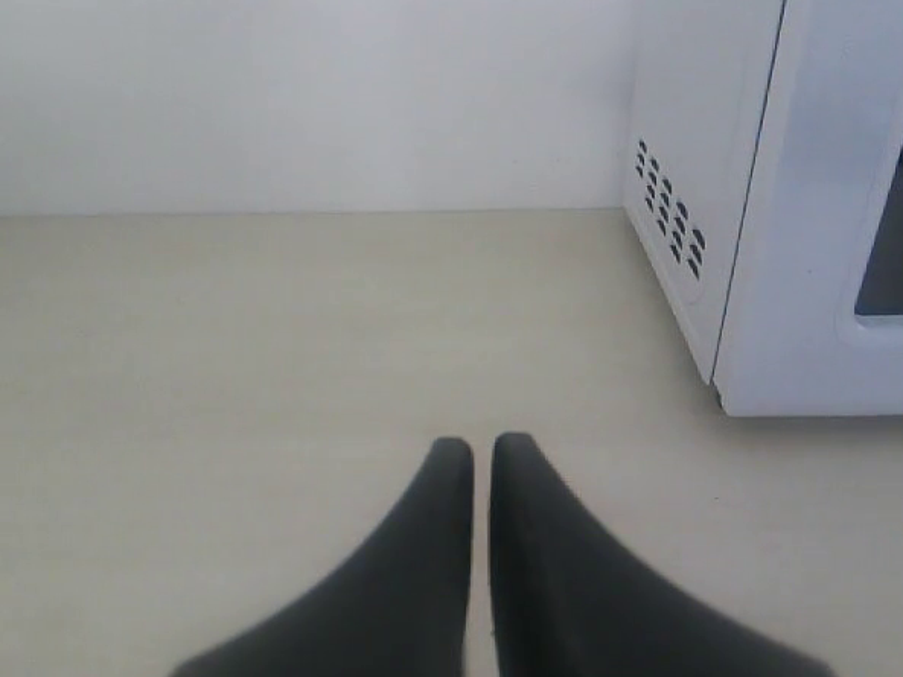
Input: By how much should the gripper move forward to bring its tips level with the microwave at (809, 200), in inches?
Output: 5.5 in
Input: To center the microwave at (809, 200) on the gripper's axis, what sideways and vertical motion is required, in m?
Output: 0.102 m to the right, 0.022 m up
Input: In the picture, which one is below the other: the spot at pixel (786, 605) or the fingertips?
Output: the spot at pixel (786, 605)
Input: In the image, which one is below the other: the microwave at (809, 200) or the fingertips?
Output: the fingertips
